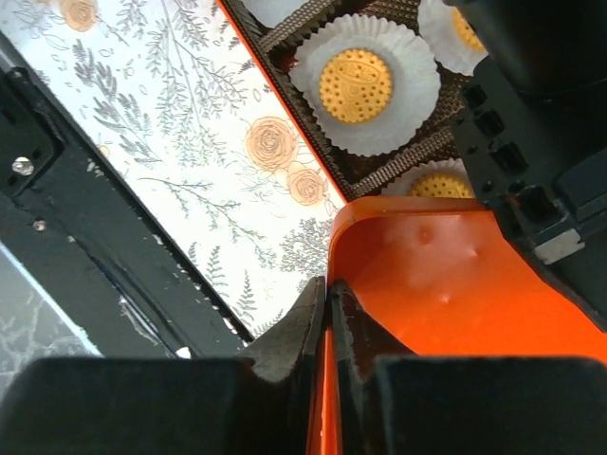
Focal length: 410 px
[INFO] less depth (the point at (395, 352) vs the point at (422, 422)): The point at (422, 422).
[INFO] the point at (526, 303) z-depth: 0.163 m.
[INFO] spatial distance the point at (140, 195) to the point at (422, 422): 0.341 m.
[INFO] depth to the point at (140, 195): 0.338 m.
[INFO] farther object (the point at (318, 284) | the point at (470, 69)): The point at (470, 69).
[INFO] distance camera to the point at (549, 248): 0.091 m.
